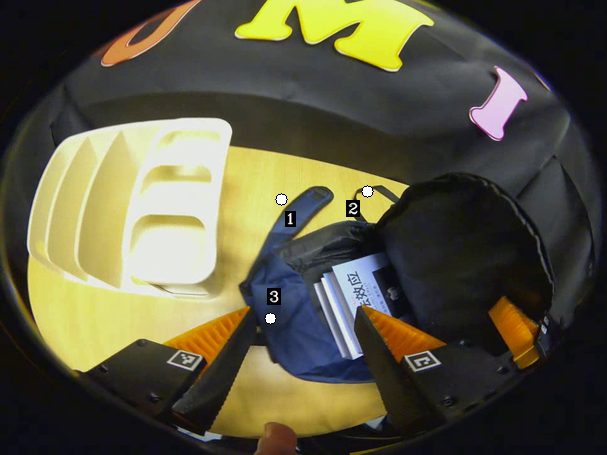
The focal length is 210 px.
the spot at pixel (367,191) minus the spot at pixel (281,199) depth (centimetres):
8
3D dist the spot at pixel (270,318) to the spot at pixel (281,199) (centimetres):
27
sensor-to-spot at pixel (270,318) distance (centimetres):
25
